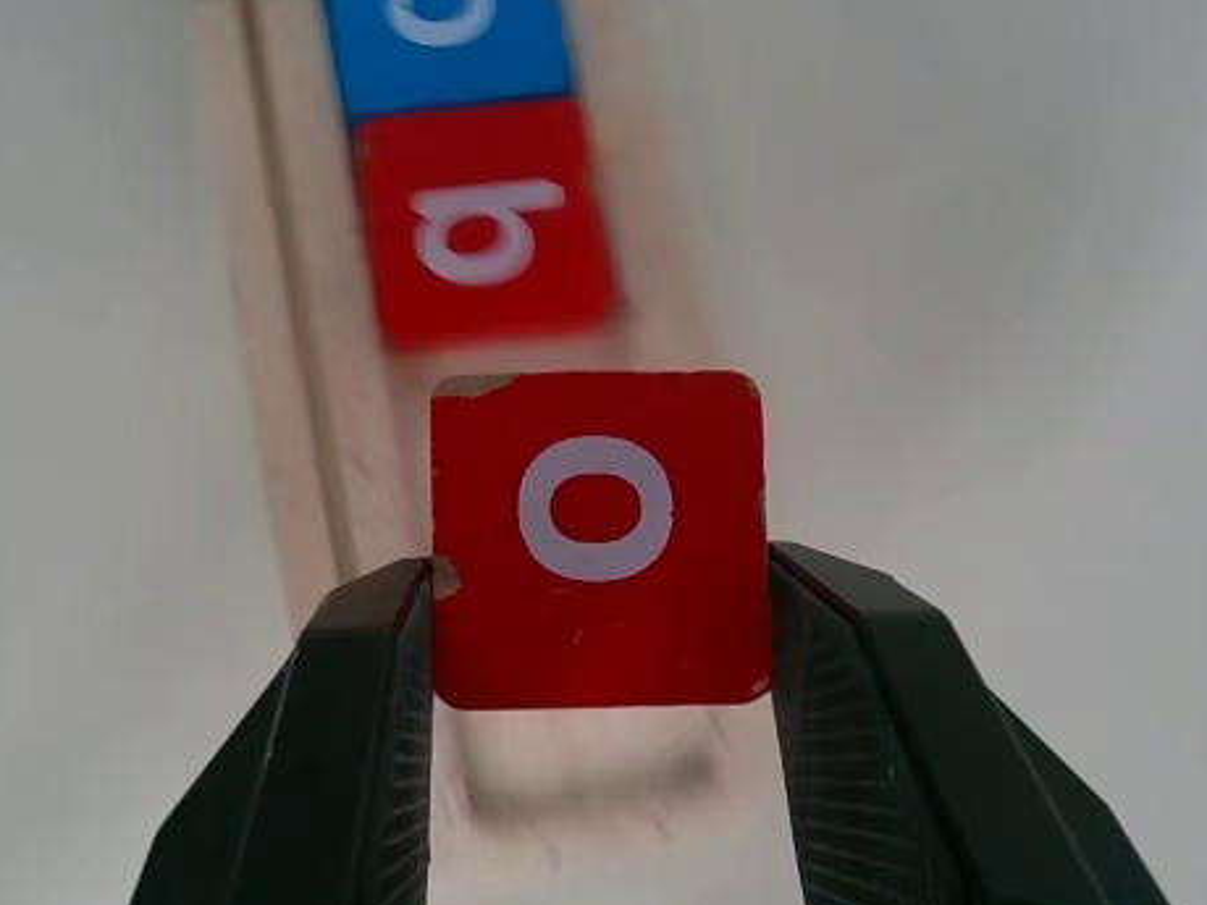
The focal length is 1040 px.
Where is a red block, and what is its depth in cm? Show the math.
Position in the image: (599, 499)
Endpoints: (598, 373), (604, 703)
Apparent span = sqrt((604 - 598)**2 + (703 - 373)**2) = 330 px
Actual span ~ 3.1 cm
Distance from the camera = focal length * actual span / apparent span = 1040 * 3.1 / 330 = 9.8 cm
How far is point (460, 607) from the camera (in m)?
0.097
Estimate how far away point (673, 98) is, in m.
0.144
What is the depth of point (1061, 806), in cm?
6.3
